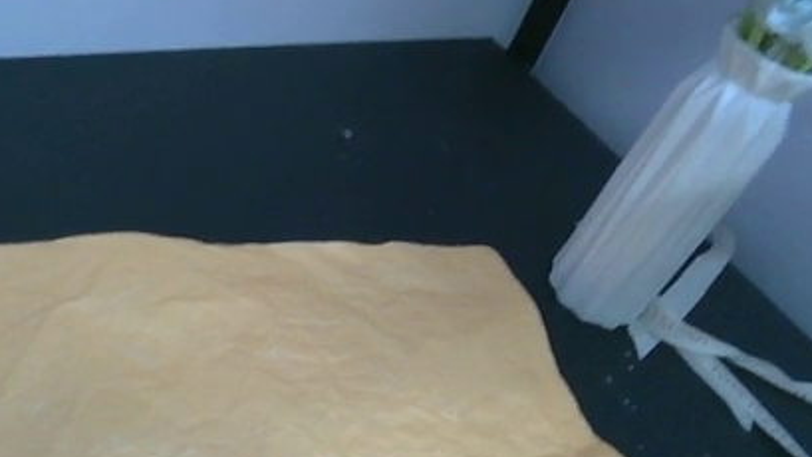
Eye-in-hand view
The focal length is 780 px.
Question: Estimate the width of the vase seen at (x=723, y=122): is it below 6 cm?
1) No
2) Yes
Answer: 1)

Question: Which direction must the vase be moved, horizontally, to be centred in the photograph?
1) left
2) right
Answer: 1)

